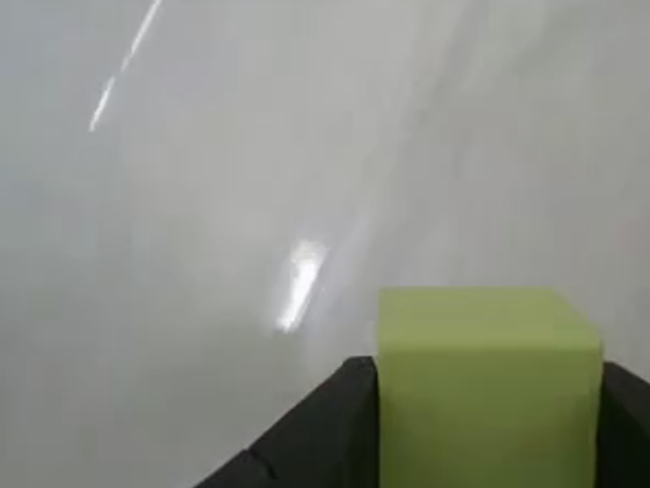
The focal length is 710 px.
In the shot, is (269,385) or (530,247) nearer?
(269,385)

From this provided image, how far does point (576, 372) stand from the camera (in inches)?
3.52

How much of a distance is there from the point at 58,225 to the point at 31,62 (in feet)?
0.161

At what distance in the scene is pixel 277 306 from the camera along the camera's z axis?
23.0cm

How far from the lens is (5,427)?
20.8cm

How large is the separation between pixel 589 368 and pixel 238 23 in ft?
0.608

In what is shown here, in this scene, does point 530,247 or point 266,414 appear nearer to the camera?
point 266,414

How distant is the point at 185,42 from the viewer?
0.772 ft

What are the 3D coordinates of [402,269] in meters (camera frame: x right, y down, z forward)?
(0.027, 0.009, 0.242)

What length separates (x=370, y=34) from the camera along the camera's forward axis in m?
0.251

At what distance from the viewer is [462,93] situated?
0.256 metres

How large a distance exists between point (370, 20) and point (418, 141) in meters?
0.045

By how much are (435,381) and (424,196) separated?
0.530ft

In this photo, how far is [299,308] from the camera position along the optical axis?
232 millimetres

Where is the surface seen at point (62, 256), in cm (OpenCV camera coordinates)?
(-7.5, 0.4, 21.8)

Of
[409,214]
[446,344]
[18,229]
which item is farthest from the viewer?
[409,214]

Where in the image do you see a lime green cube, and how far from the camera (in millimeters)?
(484, 409), 91 millimeters

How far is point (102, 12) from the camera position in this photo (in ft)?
0.755
